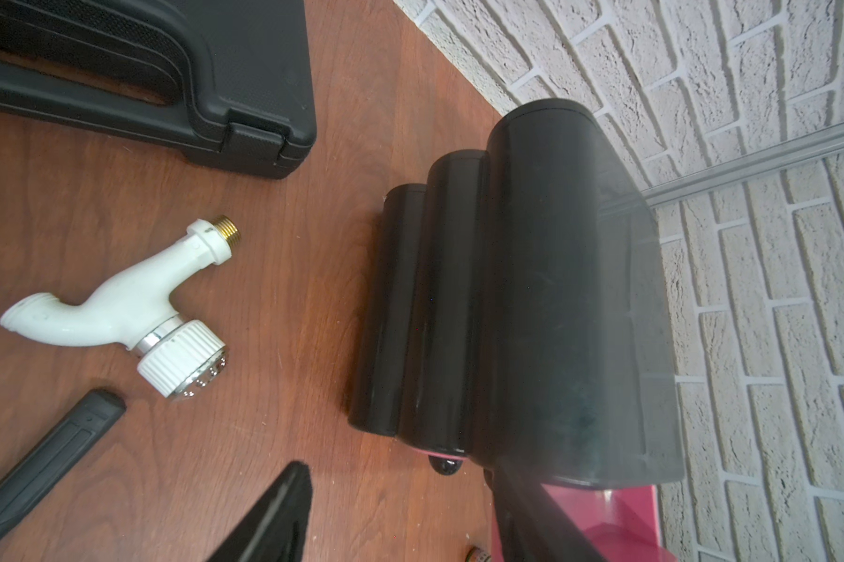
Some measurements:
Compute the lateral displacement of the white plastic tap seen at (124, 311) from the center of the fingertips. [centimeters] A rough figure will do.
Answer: 14 centimeters left
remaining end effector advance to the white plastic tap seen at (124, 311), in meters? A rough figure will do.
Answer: 0.08 meters
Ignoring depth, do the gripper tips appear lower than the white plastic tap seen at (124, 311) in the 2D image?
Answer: yes
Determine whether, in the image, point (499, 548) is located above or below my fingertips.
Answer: below
